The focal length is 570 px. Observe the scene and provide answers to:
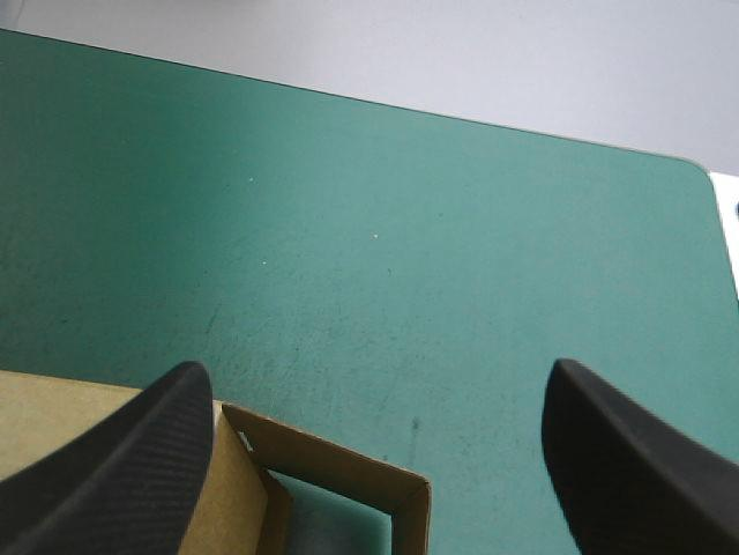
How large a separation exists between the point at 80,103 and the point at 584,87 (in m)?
0.573

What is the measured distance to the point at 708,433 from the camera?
0.502 metres

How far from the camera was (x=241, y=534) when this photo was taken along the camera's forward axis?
0.357 metres

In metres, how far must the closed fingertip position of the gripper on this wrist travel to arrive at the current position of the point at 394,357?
0.387

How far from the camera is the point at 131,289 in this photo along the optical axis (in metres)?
0.504

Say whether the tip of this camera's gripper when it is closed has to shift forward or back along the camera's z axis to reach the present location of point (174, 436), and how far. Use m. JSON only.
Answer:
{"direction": "back", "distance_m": 0.022}

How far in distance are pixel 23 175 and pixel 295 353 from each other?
313mm

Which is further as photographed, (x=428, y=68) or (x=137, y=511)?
(x=428, y=68)

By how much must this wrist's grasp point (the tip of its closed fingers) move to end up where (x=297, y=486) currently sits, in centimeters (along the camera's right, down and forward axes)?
(-5.6, 14.9, 32.0)

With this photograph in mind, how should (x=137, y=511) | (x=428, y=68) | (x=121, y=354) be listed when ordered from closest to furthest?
(x=137, y=511) → (x=121, y=354) → (x=428, y=68)

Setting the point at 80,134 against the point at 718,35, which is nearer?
the point at 80,134

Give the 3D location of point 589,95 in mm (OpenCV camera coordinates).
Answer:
(267, -187, 694)

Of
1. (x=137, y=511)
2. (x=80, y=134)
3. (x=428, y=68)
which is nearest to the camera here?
(x=137, y=511)

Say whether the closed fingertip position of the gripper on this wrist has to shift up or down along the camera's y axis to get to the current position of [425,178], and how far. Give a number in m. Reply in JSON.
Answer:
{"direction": "up", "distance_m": 0.108}

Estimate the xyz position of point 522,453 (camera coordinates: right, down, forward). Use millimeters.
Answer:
(127, 168, 475)

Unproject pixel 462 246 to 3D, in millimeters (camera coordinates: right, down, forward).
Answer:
(94, -4, 568)

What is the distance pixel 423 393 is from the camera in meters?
0.490

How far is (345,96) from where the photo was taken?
0.649 m

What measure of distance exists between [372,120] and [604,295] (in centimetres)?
30.3

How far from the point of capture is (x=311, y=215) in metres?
0.564

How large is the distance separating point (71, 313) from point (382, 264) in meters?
0.275

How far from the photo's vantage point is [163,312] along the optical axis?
49.8 cm

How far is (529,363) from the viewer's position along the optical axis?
516 millimetres

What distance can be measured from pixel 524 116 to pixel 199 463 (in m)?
0.627

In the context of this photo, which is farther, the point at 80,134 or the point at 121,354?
the point at 80,134

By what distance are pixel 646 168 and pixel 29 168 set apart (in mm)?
643

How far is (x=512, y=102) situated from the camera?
67.5cm
